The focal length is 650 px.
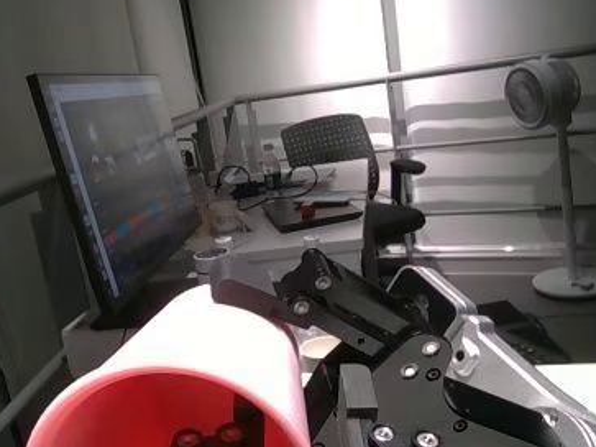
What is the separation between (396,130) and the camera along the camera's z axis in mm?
2974

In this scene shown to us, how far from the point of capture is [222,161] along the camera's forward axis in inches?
116.11

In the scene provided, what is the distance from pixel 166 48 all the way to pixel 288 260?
61.75 inches

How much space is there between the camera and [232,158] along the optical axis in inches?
117.36

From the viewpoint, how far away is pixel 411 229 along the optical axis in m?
2.767

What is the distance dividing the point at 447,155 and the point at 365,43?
0.630m

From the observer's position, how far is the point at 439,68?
2832 millimetres

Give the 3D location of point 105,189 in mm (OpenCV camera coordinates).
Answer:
(-303, -53, 1000)

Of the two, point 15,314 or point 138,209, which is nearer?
point 138,209

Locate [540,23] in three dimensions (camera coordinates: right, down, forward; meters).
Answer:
(1.014, -0.836, 2.710)

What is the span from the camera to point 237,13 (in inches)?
116.46

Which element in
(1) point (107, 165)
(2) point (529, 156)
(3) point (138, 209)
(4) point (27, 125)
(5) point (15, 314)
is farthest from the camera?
(2) point (529, 156)

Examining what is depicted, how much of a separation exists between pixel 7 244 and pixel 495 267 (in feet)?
7.560

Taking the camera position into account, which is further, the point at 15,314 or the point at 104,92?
the point at 15,314

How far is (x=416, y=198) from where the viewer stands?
306.7 centimetres

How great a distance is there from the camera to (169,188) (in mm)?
1377

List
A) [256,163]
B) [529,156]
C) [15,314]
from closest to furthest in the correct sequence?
1. [15,314]
2. [256,163]
3. [529,156]

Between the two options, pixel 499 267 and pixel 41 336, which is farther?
pixel 499 267

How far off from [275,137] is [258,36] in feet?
1.547

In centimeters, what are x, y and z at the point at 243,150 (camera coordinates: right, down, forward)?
(-24.8, -33.2, 290.6)

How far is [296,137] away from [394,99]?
0.519 metres

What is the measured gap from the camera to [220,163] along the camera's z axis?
2926 millimetres

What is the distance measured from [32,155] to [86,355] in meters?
0.582
